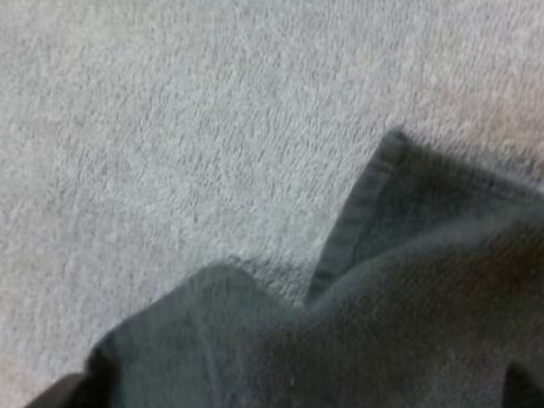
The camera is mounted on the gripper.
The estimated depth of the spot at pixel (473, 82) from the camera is 25.8 centimeters.
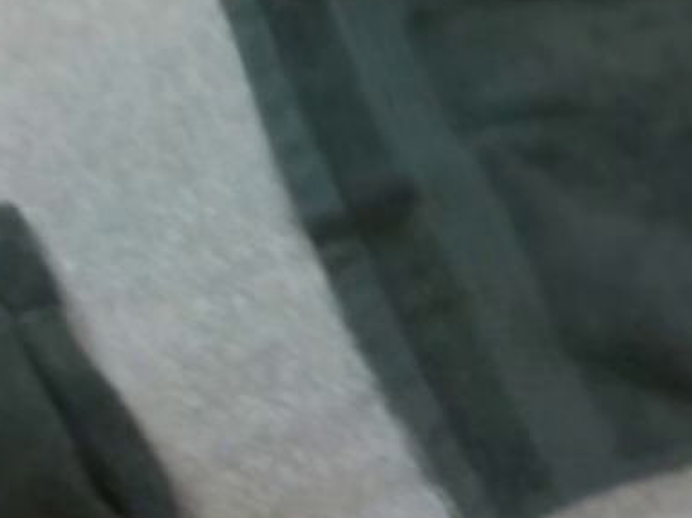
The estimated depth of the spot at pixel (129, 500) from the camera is 36.0 centimeters.
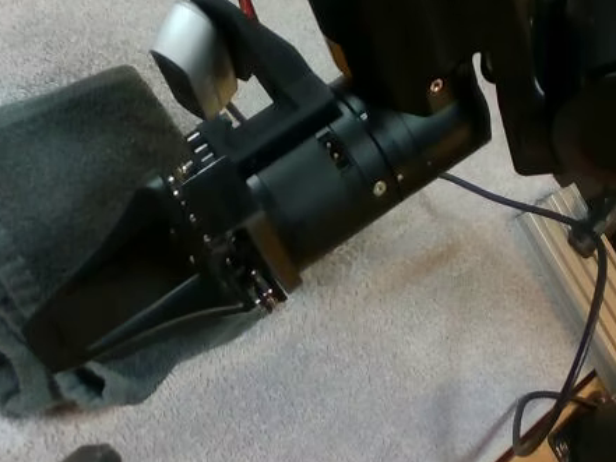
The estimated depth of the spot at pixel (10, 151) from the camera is 42.5 centimeters.
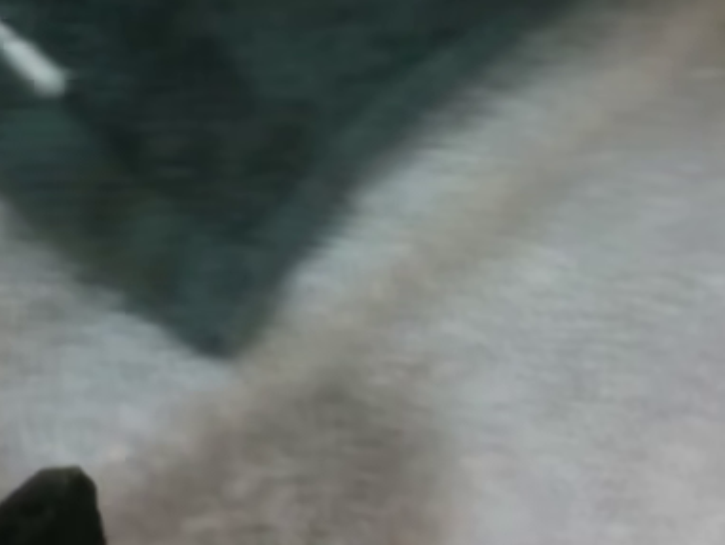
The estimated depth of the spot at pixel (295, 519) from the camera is 17.2 centimeters.
